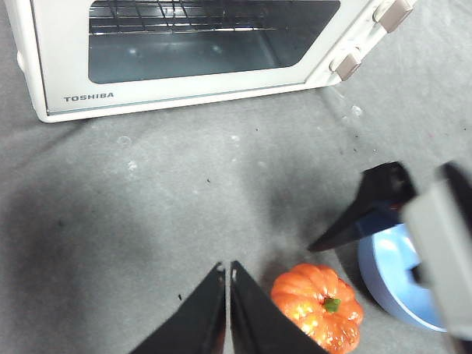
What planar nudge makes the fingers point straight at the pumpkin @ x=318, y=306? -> right 7.2 centimetres and down 12.1 centimetres
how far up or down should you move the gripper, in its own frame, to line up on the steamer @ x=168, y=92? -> up 3.6 centimetres
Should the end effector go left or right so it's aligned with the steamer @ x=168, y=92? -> left
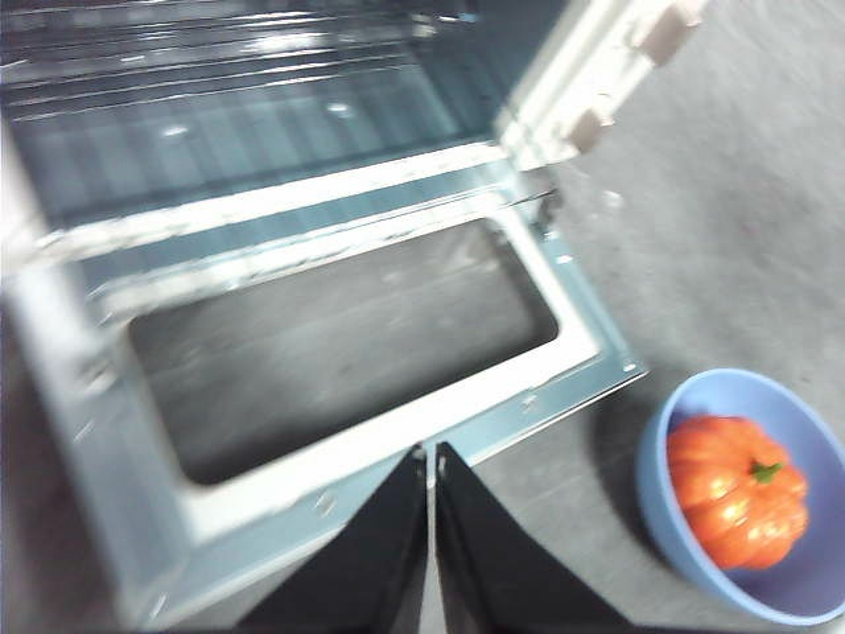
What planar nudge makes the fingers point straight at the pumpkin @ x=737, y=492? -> right 15.9 centimetres and down 12.6 centimetres
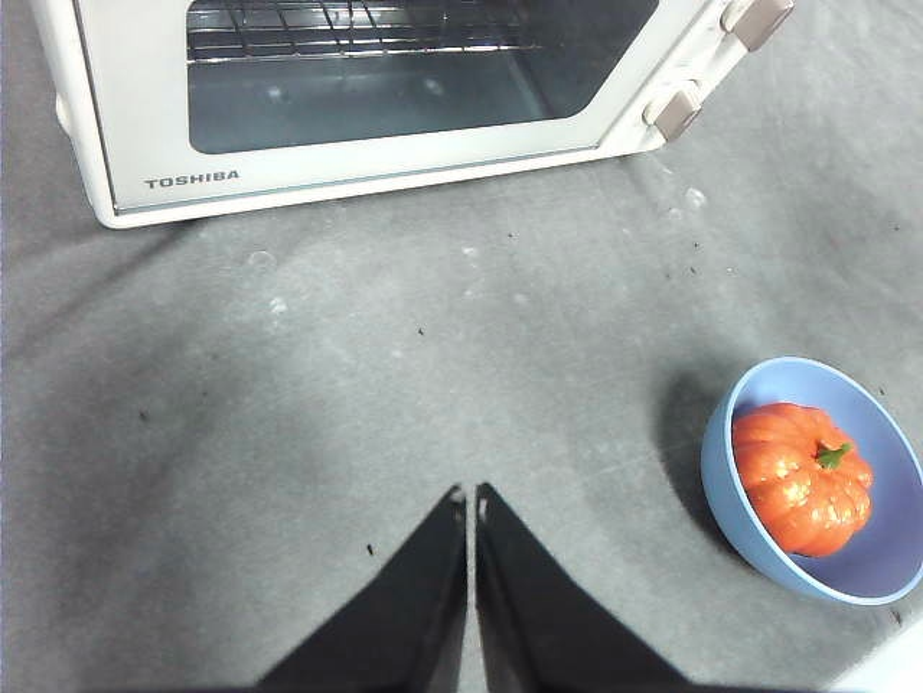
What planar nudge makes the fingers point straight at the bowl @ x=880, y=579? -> right 21.3 centimetres and down 16.5 centimetres
